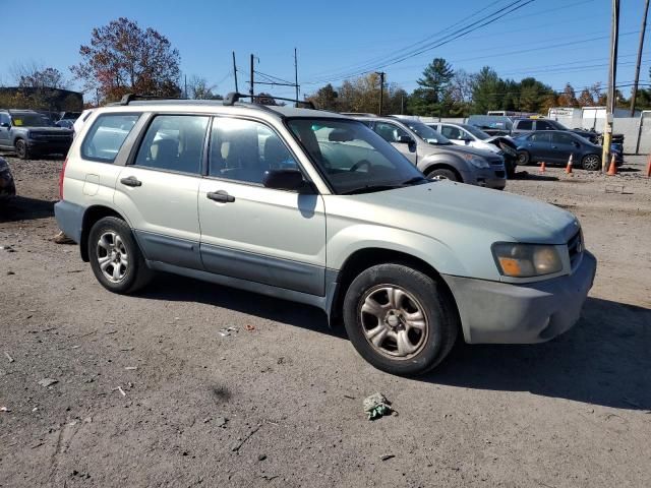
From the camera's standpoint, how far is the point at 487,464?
2789 millimetres

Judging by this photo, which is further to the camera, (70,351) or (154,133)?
(154,133)

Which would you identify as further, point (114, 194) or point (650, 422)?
point (114, 194)

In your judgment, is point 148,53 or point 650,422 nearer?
point 650,422

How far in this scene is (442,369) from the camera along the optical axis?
380 centimetres

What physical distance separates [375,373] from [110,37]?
48.6 m

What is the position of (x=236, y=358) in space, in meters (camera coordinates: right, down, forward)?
(-0.64, 0.83, 3.95)

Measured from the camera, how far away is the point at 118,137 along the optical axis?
5098 millimetres

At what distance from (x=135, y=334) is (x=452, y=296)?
2497 mm

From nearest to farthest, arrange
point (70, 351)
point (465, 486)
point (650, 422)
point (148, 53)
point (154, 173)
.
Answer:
point (465, 486)
point (650, 422)
point (70, 351)
point (154, 173)
point (148, 53)

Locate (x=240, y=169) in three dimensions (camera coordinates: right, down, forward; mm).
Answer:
(-671, -591, 4320)

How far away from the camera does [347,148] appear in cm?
455

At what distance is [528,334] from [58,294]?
428 cm

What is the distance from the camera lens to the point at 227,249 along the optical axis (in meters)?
4.31

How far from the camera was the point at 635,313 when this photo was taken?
16.1 feet

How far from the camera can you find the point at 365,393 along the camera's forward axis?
3469mm

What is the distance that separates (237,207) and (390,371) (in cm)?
167

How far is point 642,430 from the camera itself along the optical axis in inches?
122

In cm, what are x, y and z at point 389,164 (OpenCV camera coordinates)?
(55, -69, 470)

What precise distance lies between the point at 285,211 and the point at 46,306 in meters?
2.55

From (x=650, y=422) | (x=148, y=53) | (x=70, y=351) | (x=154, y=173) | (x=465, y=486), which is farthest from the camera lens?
(x=148, y=53)

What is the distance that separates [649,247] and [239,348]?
247 inches

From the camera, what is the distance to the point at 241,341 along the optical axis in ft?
14.0
